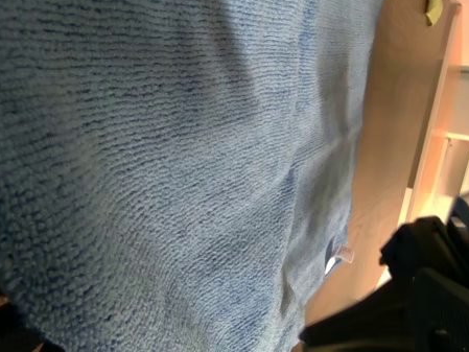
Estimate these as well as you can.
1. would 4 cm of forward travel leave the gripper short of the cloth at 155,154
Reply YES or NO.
NO
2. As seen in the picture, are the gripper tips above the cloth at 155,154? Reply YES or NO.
NO
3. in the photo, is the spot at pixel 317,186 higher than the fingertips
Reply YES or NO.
YES
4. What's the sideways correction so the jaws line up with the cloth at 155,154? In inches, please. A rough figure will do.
left: 1 in
